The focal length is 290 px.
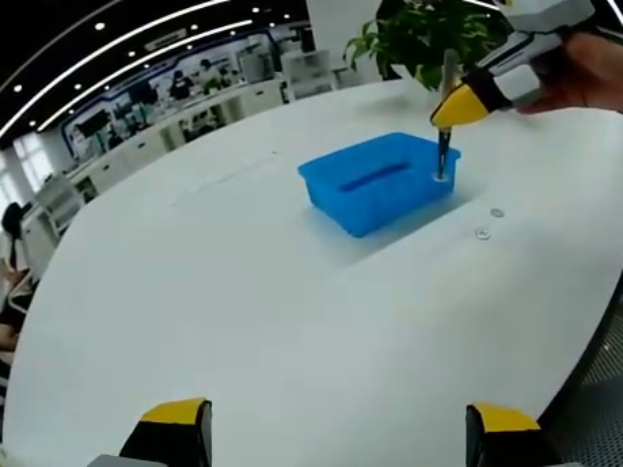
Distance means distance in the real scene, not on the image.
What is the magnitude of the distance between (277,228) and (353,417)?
0.24 m

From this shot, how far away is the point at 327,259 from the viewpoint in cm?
28.1

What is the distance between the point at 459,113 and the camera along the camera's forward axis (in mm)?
186

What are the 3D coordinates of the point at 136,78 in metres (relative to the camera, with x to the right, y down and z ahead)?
(-3.450, -3.084, 4.199)

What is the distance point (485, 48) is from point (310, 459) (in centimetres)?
83.9

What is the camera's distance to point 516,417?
67 millimetres

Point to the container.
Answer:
(379, 178)

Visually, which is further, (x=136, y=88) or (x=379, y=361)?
(x=136, y=88)

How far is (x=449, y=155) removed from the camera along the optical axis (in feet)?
1.00

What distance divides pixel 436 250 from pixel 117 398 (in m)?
0.35

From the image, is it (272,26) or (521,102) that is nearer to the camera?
(521,102)

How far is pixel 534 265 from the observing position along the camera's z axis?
0.21 meters

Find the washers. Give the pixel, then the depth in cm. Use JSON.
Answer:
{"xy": [485, 235], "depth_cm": 25.5}

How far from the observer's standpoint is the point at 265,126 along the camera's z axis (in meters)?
0.82

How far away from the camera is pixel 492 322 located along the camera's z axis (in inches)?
7.07

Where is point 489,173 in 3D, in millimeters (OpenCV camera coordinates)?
(254, -95, 352)

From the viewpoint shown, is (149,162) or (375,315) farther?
(149,162)

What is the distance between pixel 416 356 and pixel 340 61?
138.76 inches

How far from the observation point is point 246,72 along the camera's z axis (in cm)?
285.3
